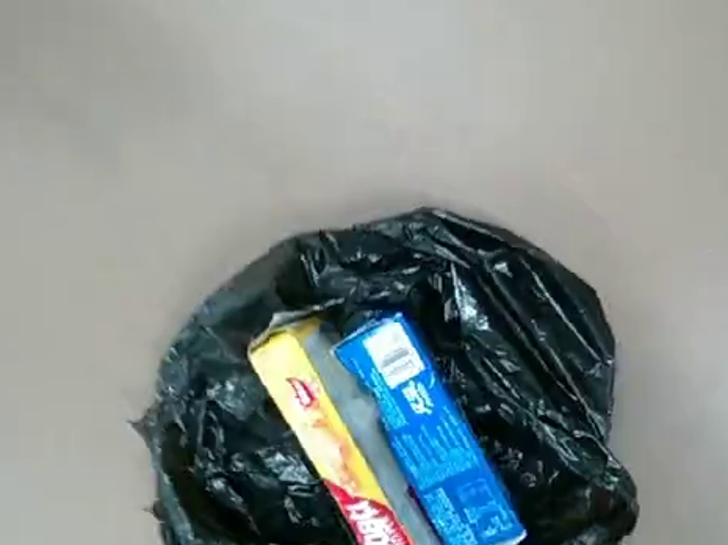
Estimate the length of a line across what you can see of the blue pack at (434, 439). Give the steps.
True size ~ 5.3 cm
Endpoints: (397, 460), (466, 422)
Size in pixels = sqrt((466 - 397)**2 + (460 - 422)**2) = 79 px
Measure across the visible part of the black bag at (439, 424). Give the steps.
True size ~ 34.4 cm
Endpoints: (162, 525), (613, 362)
Size in pixels = sqrt((613 - 162)**2 + (525 - 362)**2) = 480 px
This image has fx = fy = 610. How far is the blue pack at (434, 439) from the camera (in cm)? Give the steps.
Depth = focal length * true size / size in pixels = 610 * 5.3 / 79 = 40.9 cm
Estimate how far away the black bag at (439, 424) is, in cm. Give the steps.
Depth = focal length * true size / size in pixels = 610 * 34.4 / 480 = 43.7 cm
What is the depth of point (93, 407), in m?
0.481
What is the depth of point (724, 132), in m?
0.395
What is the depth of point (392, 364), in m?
0.388
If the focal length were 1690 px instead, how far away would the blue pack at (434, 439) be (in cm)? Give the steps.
Depth = focal length * true size / size in pixels = 1690 * 5.3 / 79 = 113.4 cm
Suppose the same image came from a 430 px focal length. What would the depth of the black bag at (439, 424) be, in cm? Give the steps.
Depth = focal length * true size / size in pixels = 430 * 34.4 / 480 = 30.8 cm
